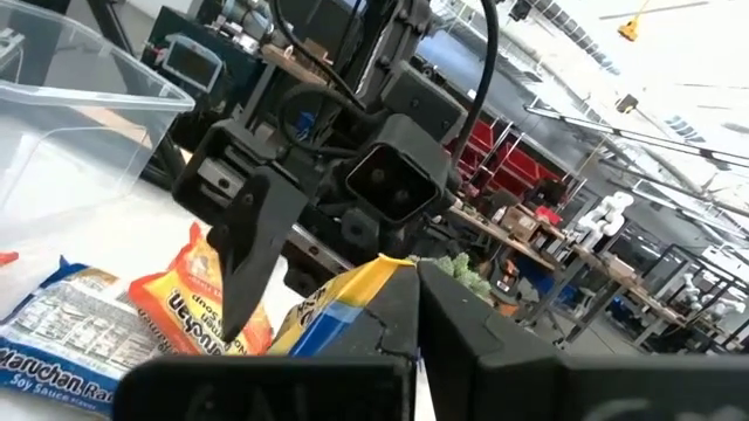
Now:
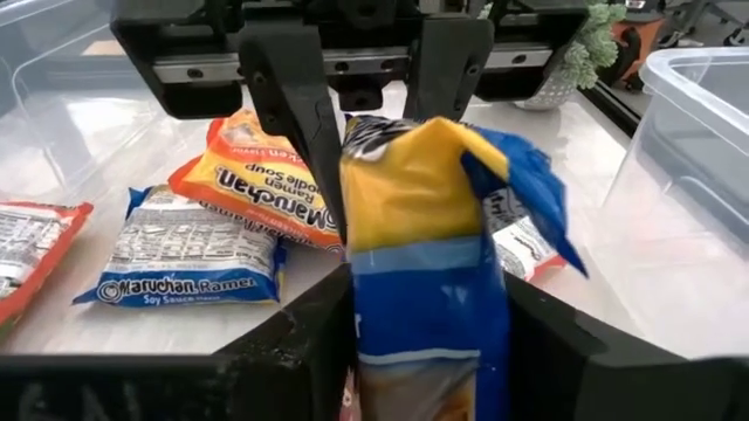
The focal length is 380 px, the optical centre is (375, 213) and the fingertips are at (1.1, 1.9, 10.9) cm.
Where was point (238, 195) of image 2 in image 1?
[176, 320]
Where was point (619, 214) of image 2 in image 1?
out of view
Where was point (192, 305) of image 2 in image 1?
[58, 405]
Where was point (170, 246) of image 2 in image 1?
[80, 335]
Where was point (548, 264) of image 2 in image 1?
out of view
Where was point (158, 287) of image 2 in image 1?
[40, 371]
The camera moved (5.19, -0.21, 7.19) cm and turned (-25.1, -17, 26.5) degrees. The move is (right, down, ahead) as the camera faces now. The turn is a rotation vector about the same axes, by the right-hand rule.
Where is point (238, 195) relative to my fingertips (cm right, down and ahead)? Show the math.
Same point in image 1: (176, 320)
Lens distortion: small
Without the rotation = (176, 320) rotated by (25.1, 17, -26.5) degrees = (331, 196)
Parallax in x = 331 − 238 = 93 px
Pixels from centre = 331 − 375 = -44 px
Depth = (focal length × move right − pixels from centre × move ahead) / parallax = (380 × 5.19 − (-44) × 7.19) / 93 = (1972.2 − (-316.36)) / 93 = 2288.56 / 93 = 24.6 cm
Right of the camera = (x − centre x) × depth / focal length = (238 − 375) × 24.6 / 380 = -8.9 cm
Down from the camera = (y − centre y) × depth / focal length = (195 − 213) × 24.6 / 380 = -1.2 cm
Offset = (right, down, depth) − fingertips = (-8.9, -1.2, 24.6) − (1.1, 1.9, 10.9) = (-10.0, -3.1, 13.7) cm
Is that point where the fingertips would close? no
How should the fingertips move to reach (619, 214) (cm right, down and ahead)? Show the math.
Same point in image 1: out of view, so can't triangulate
Depth ≈ 28.0 cm
Right of the camera ≈ 18.2 cm
Down from the camera ≈ 0.1 cm
Offset = (right, down, depth) − fingertips = (18.2, 0.1, 28.0) − (1.1, 1.9, 10.9) = (17.1, -1.8, 17.1) cm
Is that point where the fingertips would close? no
